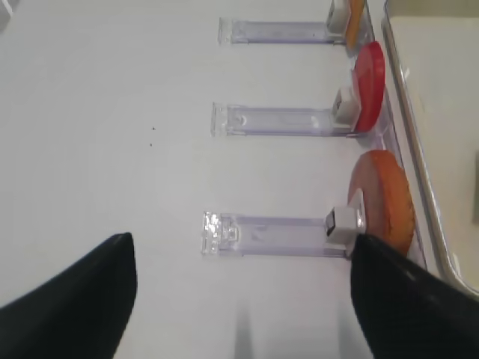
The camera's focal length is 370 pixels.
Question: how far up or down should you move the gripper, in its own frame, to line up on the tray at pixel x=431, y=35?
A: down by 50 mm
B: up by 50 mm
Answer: B

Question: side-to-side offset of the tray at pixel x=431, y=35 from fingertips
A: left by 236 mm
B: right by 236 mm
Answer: B

